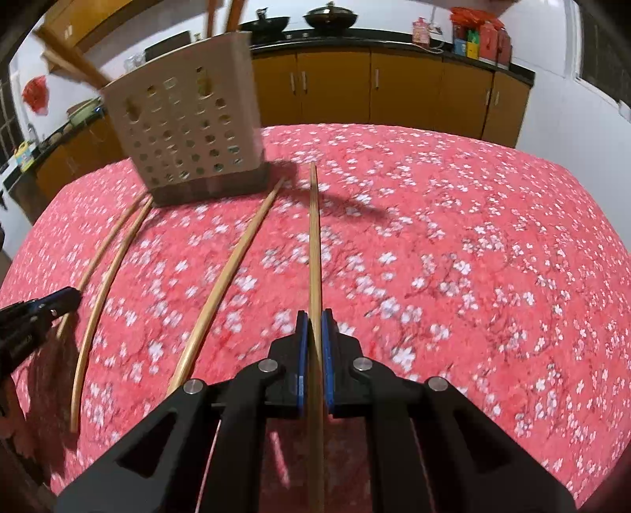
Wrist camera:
closest to lens, the surface at (118, 179) or the surface at (311, 118): the surface at (118, 179)
the surface at (417, 344) ↔ the surface at (145, 338) distance: 0.166 meters
the surface at (392, 268) range from camera: 0.151 meters
the surface at (131, 257) distance to camera: 0.170 meters
farther from camera (the surface at (195, 111) vs the surface at (145, 338)): the surface at (195, 111)
the surface at (417, 344) distance to camera: 0.117 meters
Euclidean distance the surface at (118, 179) to the surface at (131, 257): 0.224 meters
